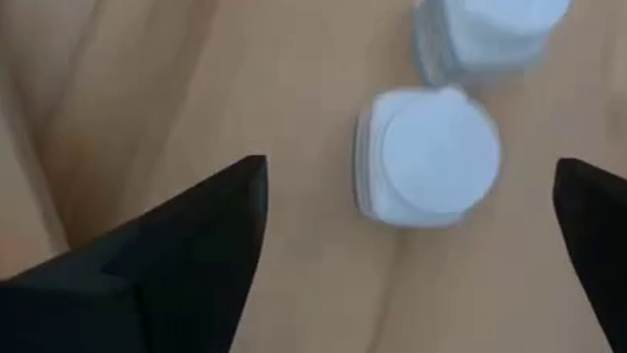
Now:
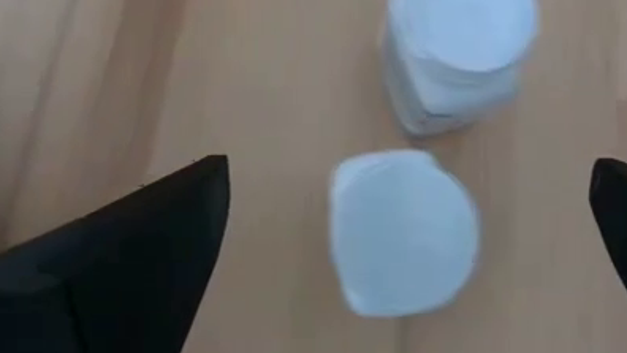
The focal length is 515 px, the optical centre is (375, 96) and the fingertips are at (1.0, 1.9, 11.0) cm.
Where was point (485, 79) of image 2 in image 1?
[519, 43]
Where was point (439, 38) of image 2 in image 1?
[490, 2]
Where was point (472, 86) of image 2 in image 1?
[506, 48]
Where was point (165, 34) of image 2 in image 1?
out of view
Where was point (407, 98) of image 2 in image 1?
[441, 53]
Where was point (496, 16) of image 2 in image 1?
out of view
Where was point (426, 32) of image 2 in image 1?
out of view
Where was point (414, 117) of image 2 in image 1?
[439, 70]
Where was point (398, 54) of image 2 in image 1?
[444, 12]
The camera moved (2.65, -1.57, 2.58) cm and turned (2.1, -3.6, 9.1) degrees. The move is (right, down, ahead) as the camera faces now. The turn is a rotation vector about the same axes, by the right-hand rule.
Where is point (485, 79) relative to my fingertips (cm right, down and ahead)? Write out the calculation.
Same point in image 1: (519, 43)
Lens distortion: small
Without the rotation = (519, 43) rotated by (-2.1, 3.6, -9.1) degrees = (545, 36)
Shift in x = 545 - 485 = 60 px
Pixels from centre = 545 - 375 = 170 px
Depth = (focal length * move right - pixels from centre * move ahead) / shift = (515 * 2.65 - 170 * 2.58) / 60 = (1364.75 - 438.6) / 60 = 926.15 / 60 = 15.4 cm
Right of the camera = (x - centre x) * depth / focal length = (485 - 375) * 15.4 / 515 = 3.3 cm
Down from the camera = (y - centre y) * depth / focal length = (79 - 96) * 15.4 / 515 = -0.5 cm
Offset = (right, down, depth) - fingertips = (3.3, -0.5, 15.4) - (1.0, 1.9, 11.0) = (2.3, -2.4, 4.4) cm
Would the fingertips close on that exact spot? no
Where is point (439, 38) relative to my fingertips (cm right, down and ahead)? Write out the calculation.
Same point in image 1: (490, 2)
Lens distortion: small
Without the rotation = (490, 2) rotated by (-2.1, 3.6, -9.1) degrees = (508, 0)
Shift in x = 508 - 439 = 69 px
Pixels from centre = 508 - 375 = 133 px
Depth = (focal length * move right - pixels from centre * move ahead) / shift = (515 * 2.65 - 133 * 2.58) / 69 = (1364.75 - 343.14) / 69 = 1021.61 / 69 = 14.8 cm
Right of the camera = (x - centre x) * depth / focal length = (439 - 375) * 14.8 / 515 = 1.8 cm
Down from the camera = (y - centre y) * depth / focal length = (38 - 96) * 14.8 / 515 = -1.7 cm
Offset = (right, down, depth) - fingertips = (1.8, -1.7, 14.8) - (1.0, 1.9, 11.0) = (0.8, -3.6, 3.8) cm
Would the fingertips close on that exact spot? no
